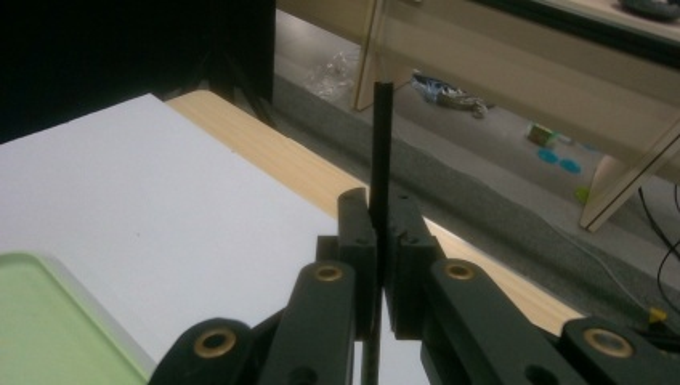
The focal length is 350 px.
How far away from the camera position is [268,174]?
472 millimetres

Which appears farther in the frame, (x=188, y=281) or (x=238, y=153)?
(x=238, y=153)

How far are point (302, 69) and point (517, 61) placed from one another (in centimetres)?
109.8

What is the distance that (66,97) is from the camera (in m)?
0.834

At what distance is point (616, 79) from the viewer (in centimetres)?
117.5

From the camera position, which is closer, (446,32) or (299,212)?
(299,212)

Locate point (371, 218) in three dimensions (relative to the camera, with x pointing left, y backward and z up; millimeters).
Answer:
(-8, -93, -7)

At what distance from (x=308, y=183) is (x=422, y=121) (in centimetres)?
150.4

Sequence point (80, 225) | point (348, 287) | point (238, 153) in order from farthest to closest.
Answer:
point (238, 153)
point (80, 225)
point (348, 287)

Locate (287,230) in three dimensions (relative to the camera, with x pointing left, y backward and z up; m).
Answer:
(0.058, -0.396, -0.043)

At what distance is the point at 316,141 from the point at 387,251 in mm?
1613

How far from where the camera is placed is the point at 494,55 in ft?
4.529

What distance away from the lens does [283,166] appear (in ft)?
1.616

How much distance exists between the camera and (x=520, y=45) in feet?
4.292

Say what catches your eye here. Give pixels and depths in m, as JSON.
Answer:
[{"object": "thin black chopstick", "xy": [382, 161], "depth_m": 0.092}]

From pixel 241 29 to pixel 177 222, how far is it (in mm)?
1092

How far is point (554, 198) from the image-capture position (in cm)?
156.7

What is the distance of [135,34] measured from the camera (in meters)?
0.917
